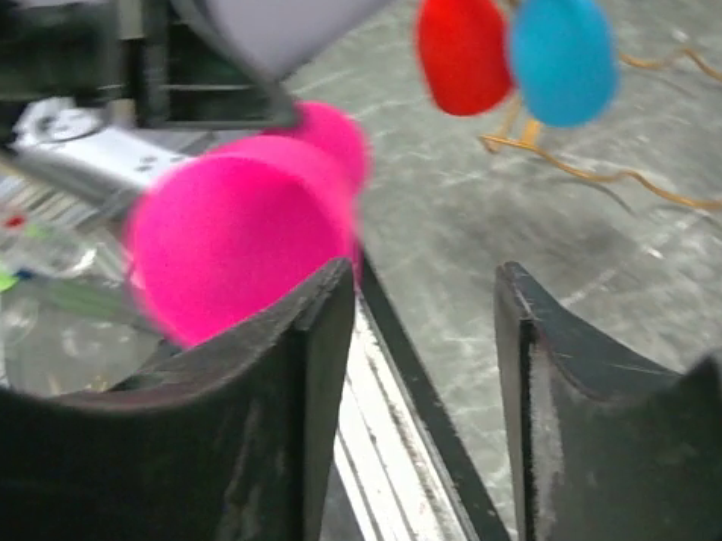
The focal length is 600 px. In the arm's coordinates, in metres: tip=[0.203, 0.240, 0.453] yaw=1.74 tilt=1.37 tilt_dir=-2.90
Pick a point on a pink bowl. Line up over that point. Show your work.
Pink bowl: at (249, 218)
Spot straight below the gripper: (621, 431)
Offset right in the image: about -0.105 m
Offset up in the image: about 0.051 m
Image right, in the arm's axes = (cos(yaw), sin(yaw)) = (cos(1.74), sin(1.74)) = (-0.168, 0.986)
Image up, in the arm's axes = (-sin(yaw), cos(yaw)) = (-0.986, -0.168)
Move = offset right * image right + offset up * image up = -0.105 * (-0.168, 0.986) + 0.051 * (-0.986, -0.168) = (-0.033, -0.112) m
New position = tip + move = (0.203, 0.240) + (-0.033, -0.112) = (0.170, 0.128) m
Length of the move = sqrt((-0.033)^2 + (-0.112)^2) = 0.117 m
Already lined up (within 0.02 m)? 0.117 >= 0.02, so no
